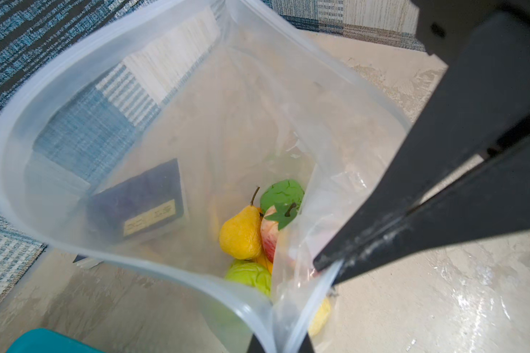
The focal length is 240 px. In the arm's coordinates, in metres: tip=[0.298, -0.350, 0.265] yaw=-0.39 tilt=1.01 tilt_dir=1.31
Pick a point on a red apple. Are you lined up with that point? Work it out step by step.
Red apple: at (270, 234)
Where the gripper would land, going straight down: (280, 324)
Gap right in the picture ≈ -0.042 m
Gap up in the picture ≈ 0.092 m
Picture right, in the arm's axes = (cos(yaw), sin(yaw)) = (cos(-0.39), sin(-0.39)) = (0.925, -0.380)
Picture up, in the arm's axes = (-sin(yaw), cos(yaw)) = (0.380, 0.925)
Move = gap right * picture right + gap up * picture up = -0.042 * (0.925, -0.380) + 0.092 * (0.380, 0.925) = (-0.004, 0.101) m
Goal = tip + move = (0.298, -0.350) + (-0.004, 0.101) = (0.294, -0.249) m
Distance to move = sqrt((-0.004)^2 + 0.101^2) = 0.101 m
Lined up (within 0.02 m)? 0.101 >= 0.02, so no
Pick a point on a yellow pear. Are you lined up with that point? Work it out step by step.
Yellow pear: at (239, 234)
Where the gripper would land, going straight down: (280, 324)
Gap right in the picture ≈ -0.080 m
Gap up in the picture ≈ 0.096 m
Picture right, in the arm's axes = (cos(yaw), sin(yaw)) = (cos(-0.39), sin(-0.39)) = (0.925, -0.380)
Picture up, in the arm's axes = (-sin(yaw), cos(yaw)) = (0.380, 0.925)
Move = gap right * picture right + gap up * picture up = -0.080 * (0.925, -0.380) + 0.096 * (0.380, 0.925) = (-0.038, 0.119) m
Goal = tip + move = (0.298, -0.350) + (-0.038, 0.119) = (0.260, -0.231) m
Distance to move = sqrt((-0.038)^2 + 0.119^2) = 0.125 m
Lined up (within 0.02 m)? 0.125 >= 0.02, so no
